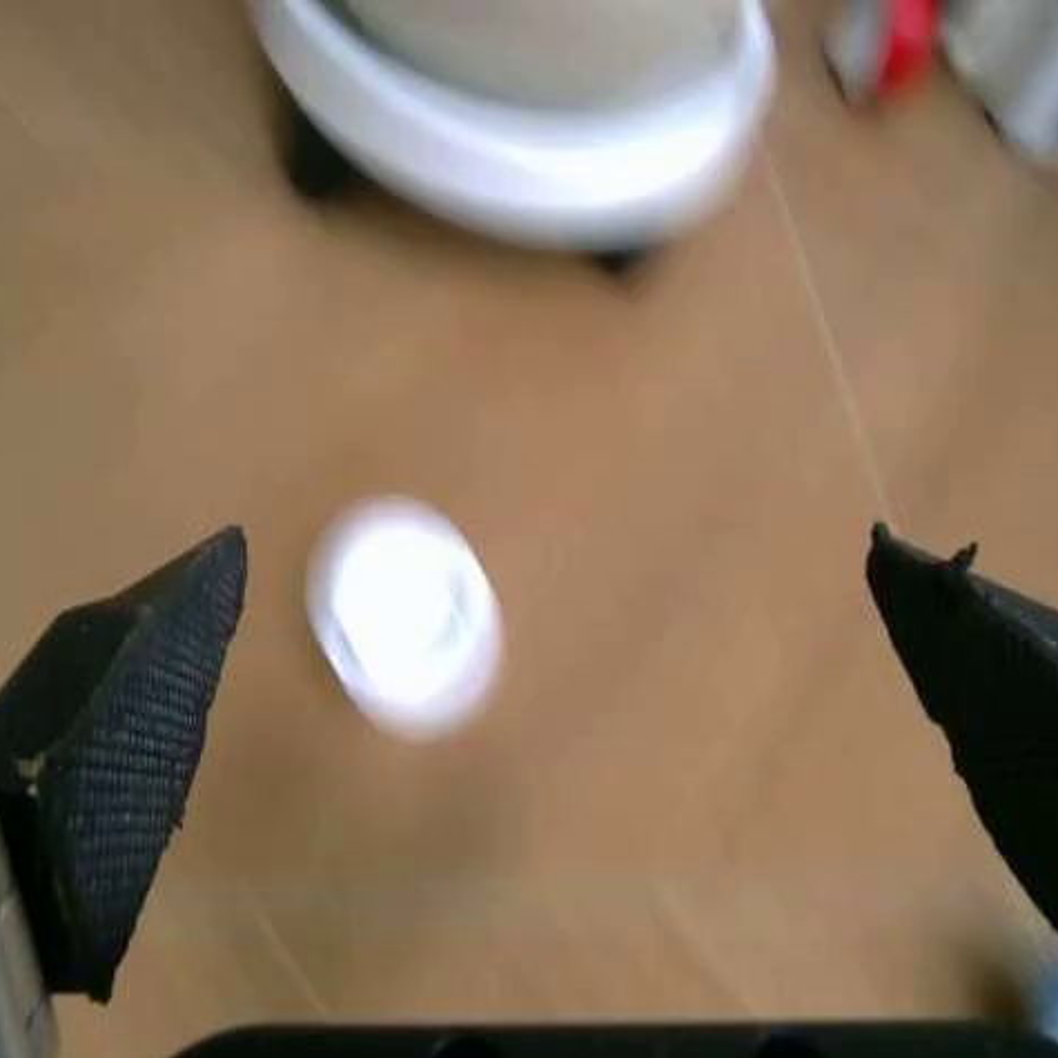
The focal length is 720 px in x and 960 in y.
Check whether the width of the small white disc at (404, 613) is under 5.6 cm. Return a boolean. False
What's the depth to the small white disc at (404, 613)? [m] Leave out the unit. 0.382
